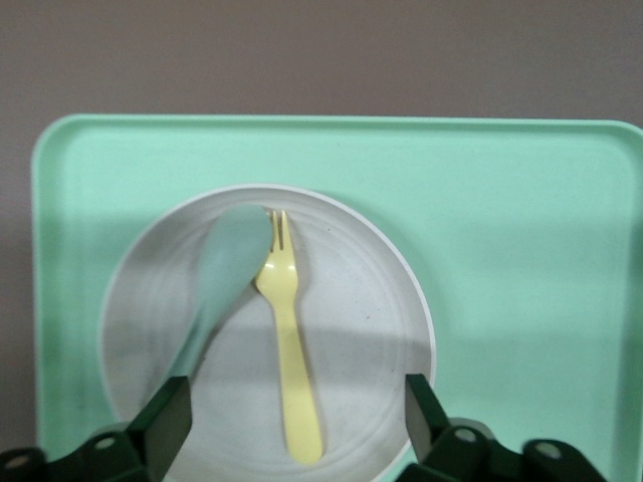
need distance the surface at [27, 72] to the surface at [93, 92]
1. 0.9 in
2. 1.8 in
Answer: 2
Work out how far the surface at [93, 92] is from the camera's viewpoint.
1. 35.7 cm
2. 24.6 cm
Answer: 2
